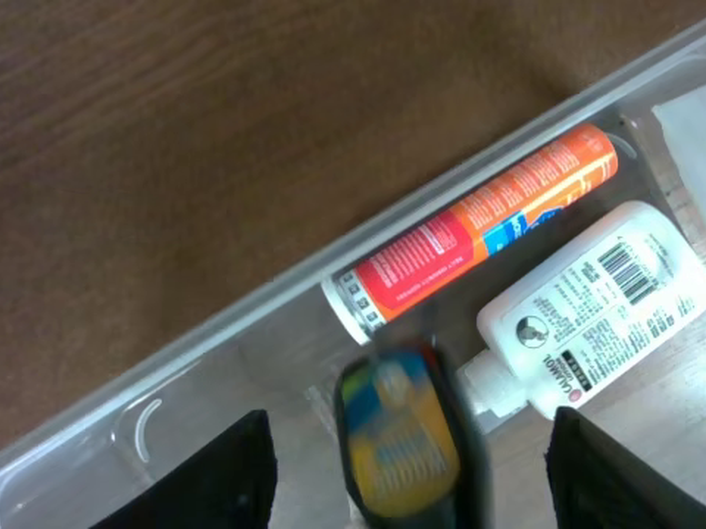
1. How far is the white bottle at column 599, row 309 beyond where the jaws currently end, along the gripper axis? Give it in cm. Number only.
10.6
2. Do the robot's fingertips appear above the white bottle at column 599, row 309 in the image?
no
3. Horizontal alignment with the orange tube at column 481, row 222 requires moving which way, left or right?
right
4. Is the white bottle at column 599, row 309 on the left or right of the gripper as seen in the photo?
right
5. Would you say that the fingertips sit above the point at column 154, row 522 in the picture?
yes
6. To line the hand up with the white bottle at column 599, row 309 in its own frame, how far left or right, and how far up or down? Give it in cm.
7.9 to the right; 3.5 down
